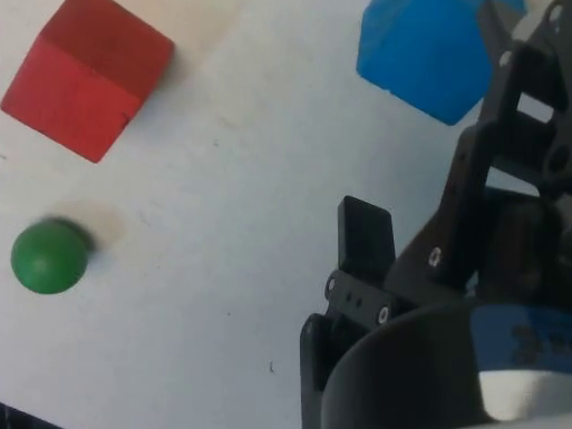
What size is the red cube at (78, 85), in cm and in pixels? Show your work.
True size ≈ 6.8 cm
Opposite edges: (45, 135), (130, 12)
Size in pixels = √((130 − 45)² + (135 − 12)²) = 150 px
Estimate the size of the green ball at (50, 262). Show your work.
True size ≈ 4.4 cm
Opposite edges: (50, 220), (50, 293)
Size in pixels = 293 − 220 = 73 px
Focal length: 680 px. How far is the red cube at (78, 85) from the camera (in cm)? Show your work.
Distance from the camera = focal length × true size / size in pixels = 680 × 6.8 / 150 = 30.8 cm
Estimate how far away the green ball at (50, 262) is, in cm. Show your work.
Distance from the camera = focal length × true size / size in pixels = 680 × 4.4 / 73 = 41.0 cm
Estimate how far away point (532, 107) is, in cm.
33.9
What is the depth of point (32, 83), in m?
0.289
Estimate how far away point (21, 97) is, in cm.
29.5
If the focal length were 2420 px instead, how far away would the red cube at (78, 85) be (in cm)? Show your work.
Distance from the camera = focal length × true size / size in pixels = 2420 × 6.8 / 150 = 109.7 cm
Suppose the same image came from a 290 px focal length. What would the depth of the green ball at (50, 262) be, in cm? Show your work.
Distance from the camera = focal length × true size / size in pixels = 290 × 4.4 / 73 = 17.5 cm
